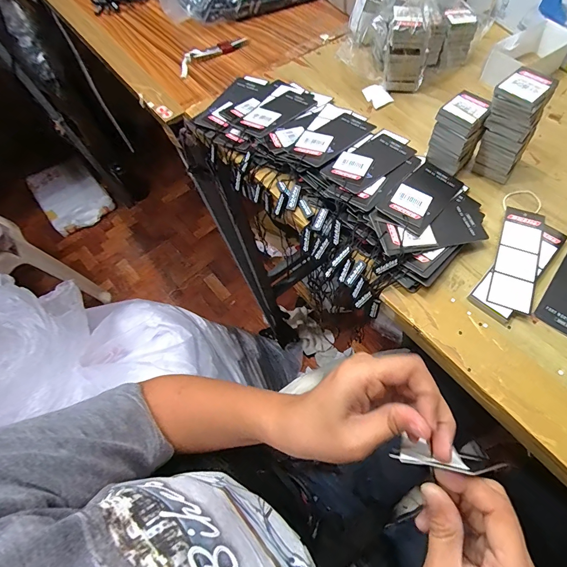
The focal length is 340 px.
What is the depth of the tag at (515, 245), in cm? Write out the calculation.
Endpoints: (527, 191), (507, 309)
Physical span ≈ 11.8 cm
Apparent span = √((527 − 507)² + (309 − 191)²) = 120 px
Distance from the camera = focal length × physical span ÷ apparent span = 340 × 11.8 ÷ 120 = 33.4 cm
